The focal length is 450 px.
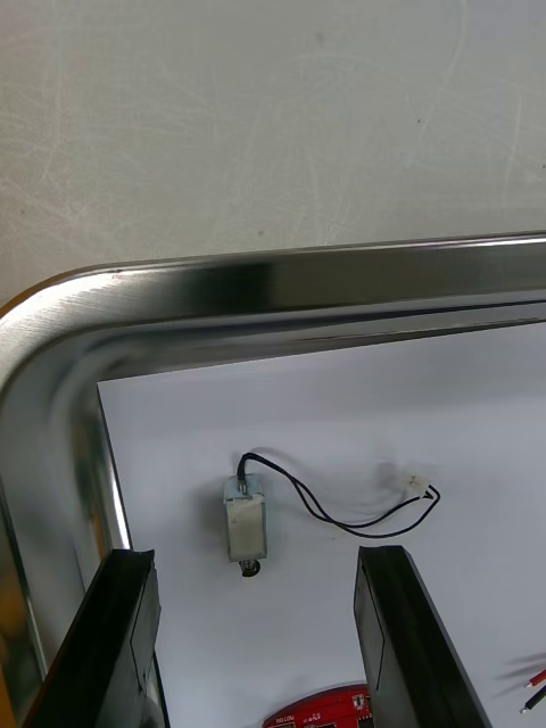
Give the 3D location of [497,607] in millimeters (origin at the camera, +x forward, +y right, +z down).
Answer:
(148, 79, 85)

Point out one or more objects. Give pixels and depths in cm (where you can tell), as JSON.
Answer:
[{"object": "thin black cable", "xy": [299, 486]}, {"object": "metal tray", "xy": [283, 286], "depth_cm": 8.9}]

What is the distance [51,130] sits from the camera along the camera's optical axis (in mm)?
106

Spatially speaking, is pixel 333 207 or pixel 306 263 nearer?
pixel 306 263

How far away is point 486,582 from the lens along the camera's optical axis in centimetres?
14.5

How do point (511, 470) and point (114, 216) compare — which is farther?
point (511, 470)

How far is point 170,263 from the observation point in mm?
87

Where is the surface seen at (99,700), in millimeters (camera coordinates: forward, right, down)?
(66, -24, 52)

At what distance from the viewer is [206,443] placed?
125 millimetres

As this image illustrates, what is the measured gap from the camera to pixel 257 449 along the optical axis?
0.416 ft

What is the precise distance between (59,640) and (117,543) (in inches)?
1.02

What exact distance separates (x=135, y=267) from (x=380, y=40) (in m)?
0.083

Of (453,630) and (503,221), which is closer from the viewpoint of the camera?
(503,221)

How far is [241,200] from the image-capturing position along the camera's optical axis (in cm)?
11.3

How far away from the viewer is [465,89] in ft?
0.369

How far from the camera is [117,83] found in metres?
0.105

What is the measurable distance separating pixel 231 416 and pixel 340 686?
103 mm

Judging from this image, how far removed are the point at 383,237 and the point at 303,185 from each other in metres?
0.025
